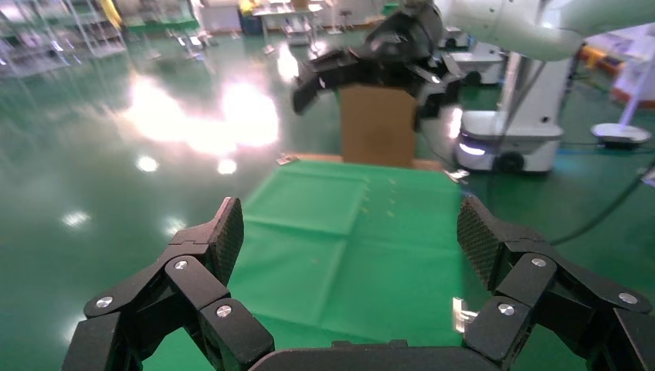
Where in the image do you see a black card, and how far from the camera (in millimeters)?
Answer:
Not in this picture
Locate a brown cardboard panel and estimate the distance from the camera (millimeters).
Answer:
(378,127), 1792 millimeters
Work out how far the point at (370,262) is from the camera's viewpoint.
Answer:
Approximately 764 millimeters
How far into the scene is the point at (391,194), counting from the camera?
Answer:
Approximately 986 millimeters
